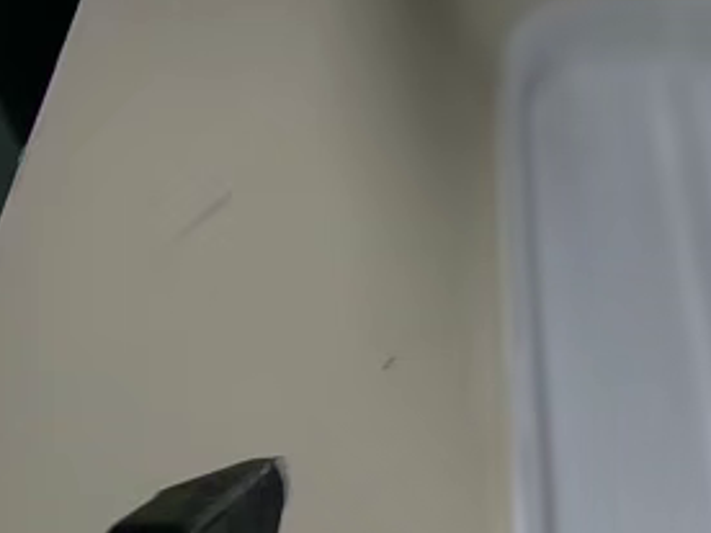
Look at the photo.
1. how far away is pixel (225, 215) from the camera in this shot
around 219 millimetres
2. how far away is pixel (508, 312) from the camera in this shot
around 192 millimetres
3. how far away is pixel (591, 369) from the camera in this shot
around 183 millimetres
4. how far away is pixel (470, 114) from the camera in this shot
around 225 millimetres
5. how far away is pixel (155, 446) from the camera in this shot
around 187 millimetres
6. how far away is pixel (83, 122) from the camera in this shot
around 242 millimetres
